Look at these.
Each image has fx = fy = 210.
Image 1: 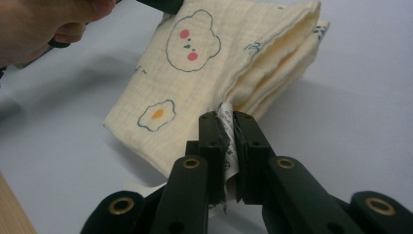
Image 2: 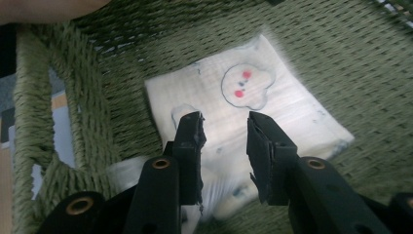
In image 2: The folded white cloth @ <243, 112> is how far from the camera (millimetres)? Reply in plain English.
Relative to the camera, the folded white cloth @ <243, 112> sits at a depth of 197 mm.
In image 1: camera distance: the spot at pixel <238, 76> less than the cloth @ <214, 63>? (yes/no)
yes
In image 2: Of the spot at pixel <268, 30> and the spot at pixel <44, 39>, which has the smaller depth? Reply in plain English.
Looking at the spot at pixel <268, 30> and the spot at pixel <44, 39>, the camera sits closer to the spot at pixel <44, 39>.
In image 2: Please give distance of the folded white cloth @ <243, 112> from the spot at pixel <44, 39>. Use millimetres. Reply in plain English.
Straight-line distance, the folded white cloth @ <243, 112> to the spot at pixel <44, 39>: 162 mm.
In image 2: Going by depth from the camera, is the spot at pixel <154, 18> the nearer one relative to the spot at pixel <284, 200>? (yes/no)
no
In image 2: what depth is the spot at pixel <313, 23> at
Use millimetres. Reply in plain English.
The spot at pixel <313, 23> appears at a camera distance of 272 mm.
